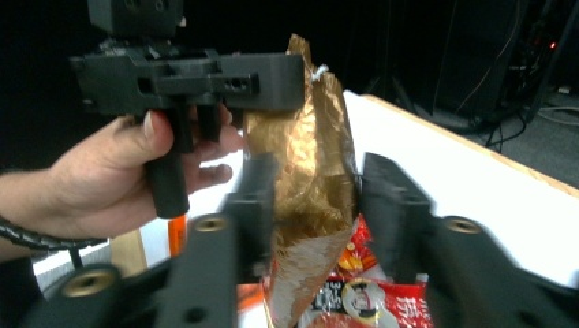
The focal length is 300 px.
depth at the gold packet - 11.8cm
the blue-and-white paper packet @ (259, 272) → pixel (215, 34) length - not found
